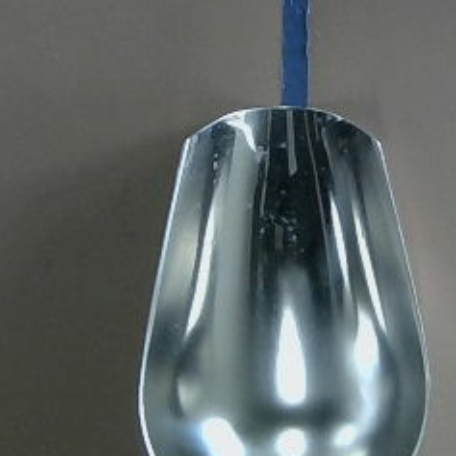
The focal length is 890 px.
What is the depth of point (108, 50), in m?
0.336
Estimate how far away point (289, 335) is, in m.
0.313
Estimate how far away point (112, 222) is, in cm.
33.9
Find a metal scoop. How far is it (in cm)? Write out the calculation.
Pixel: (285, 374)
Endpoints: (146, 351), (427, 382)
Span in pixels = √((427 − 146)² + (382 − 351)²) = 283 px
Actual span ≈ 9.9 cm
Depth = focal length × actual span / span in pixels = 890 × 9.9 / 283 = 31.1 cm
